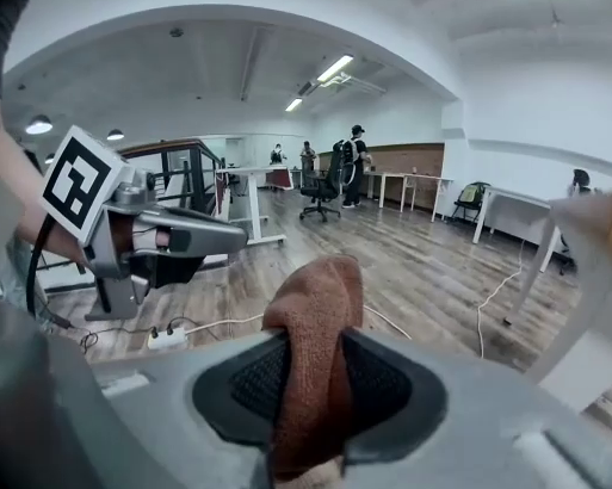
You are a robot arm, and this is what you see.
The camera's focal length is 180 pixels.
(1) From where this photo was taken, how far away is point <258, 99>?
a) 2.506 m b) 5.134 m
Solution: b
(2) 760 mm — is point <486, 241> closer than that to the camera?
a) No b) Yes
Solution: a
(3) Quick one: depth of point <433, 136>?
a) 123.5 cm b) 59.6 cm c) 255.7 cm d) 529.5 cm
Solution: c
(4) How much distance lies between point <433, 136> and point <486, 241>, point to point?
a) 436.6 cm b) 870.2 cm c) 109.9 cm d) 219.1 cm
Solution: d
